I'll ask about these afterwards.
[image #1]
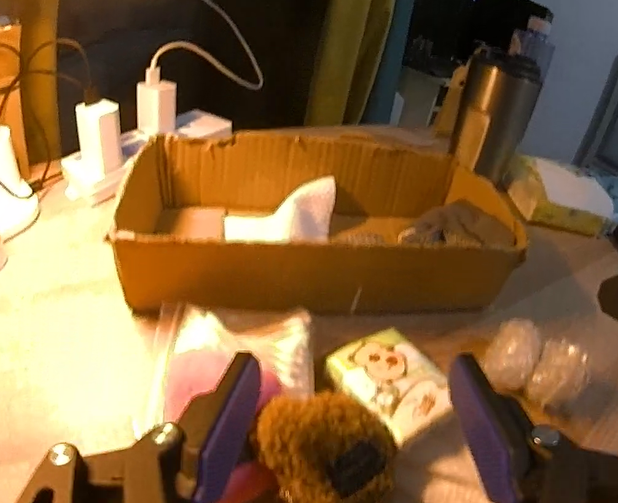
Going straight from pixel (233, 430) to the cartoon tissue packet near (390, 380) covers 105 mm.
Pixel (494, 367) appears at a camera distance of 195 mm.
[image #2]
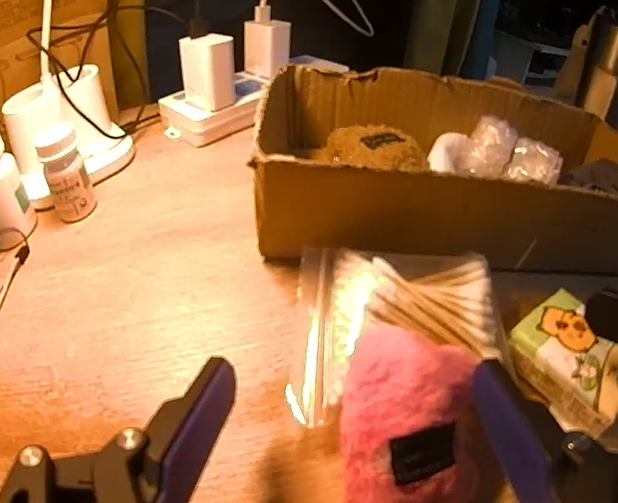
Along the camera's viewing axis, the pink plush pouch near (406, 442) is 94 mm out.
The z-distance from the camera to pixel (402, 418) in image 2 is 97 mm.
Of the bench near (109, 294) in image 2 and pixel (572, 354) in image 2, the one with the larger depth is the bench near (109, 294) in image 2.
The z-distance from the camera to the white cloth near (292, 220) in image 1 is 266 mm.
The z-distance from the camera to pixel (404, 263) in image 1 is 206 mm.
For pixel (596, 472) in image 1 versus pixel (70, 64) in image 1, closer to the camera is pixel (596, 472) in image 1.
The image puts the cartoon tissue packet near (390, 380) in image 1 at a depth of 174 mm.
